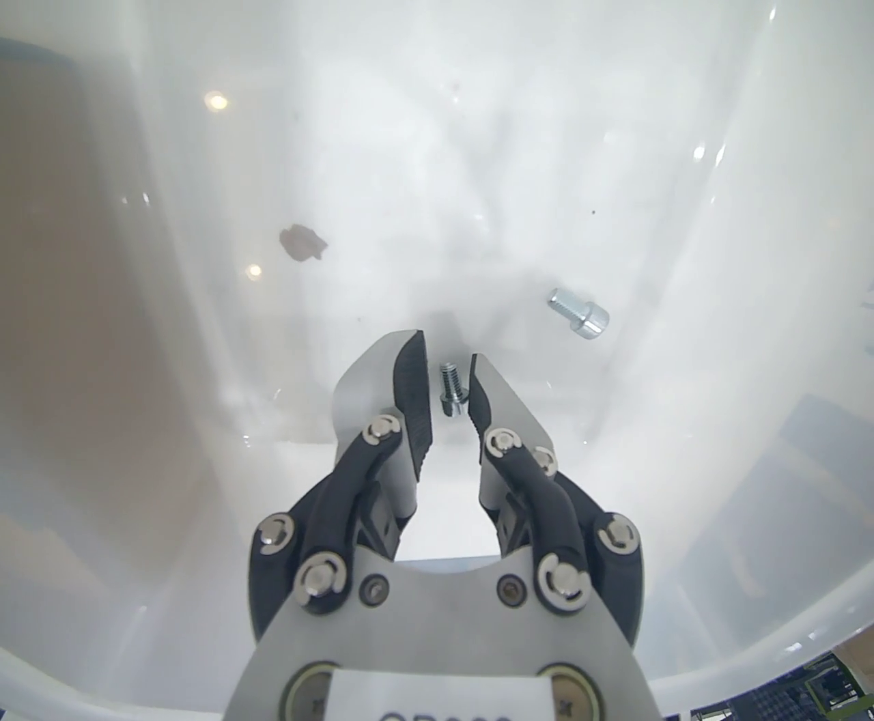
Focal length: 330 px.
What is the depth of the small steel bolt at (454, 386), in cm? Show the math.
Real span ≈ 2.3 cm
Edge pixels: (454, 364), (454, 416)
Span in pixels = 416 - 364 = 52 px
Distance = focal length · real span / span in pixels = 330 · 2.3 / 52 = 14.6 cm
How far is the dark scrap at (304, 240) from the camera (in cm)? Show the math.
Real span ≈ 1.2 cm
Edge pixels: (290, 257), (313, 231)
Span in pixels = √((313 - 290)² + (257 - 231)²) = 35 px
Distance = focal length · real span / span in pixels = 330 · 1.2 / 35 = 11.3 cm
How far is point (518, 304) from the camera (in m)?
0.125
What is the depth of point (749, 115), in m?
0.095
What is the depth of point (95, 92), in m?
0.080
